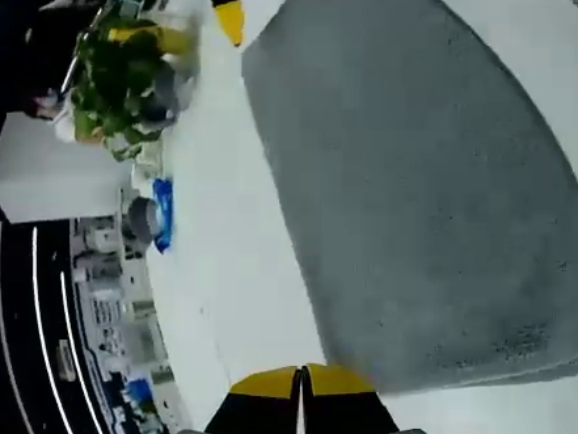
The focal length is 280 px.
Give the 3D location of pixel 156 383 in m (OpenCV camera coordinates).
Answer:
(-1.249, 1.475, 1.990)

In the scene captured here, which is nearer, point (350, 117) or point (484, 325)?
point (484, 325)

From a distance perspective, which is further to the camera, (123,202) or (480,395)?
(123,202)

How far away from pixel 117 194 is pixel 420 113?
11.732 feet

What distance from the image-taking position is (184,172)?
51.7 cm

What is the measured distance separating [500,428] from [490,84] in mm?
206

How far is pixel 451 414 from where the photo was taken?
12.3cm

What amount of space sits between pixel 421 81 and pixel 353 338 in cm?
18.5

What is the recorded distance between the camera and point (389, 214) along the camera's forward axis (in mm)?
165

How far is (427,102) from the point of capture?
0.469 ft

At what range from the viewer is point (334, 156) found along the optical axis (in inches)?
7.88

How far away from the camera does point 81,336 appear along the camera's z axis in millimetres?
4125

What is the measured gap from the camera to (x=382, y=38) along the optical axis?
16.2cm

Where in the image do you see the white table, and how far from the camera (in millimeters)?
(230, 261), 357 millimeters

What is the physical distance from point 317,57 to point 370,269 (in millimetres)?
180

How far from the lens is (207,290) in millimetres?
432

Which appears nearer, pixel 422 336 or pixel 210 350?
pixel 422 336

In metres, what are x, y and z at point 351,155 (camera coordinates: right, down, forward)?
(0.043, -0.043, 0.187)

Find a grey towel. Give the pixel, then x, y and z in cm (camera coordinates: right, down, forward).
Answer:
(426, 182), at (7.9, -2.1, 14.5)
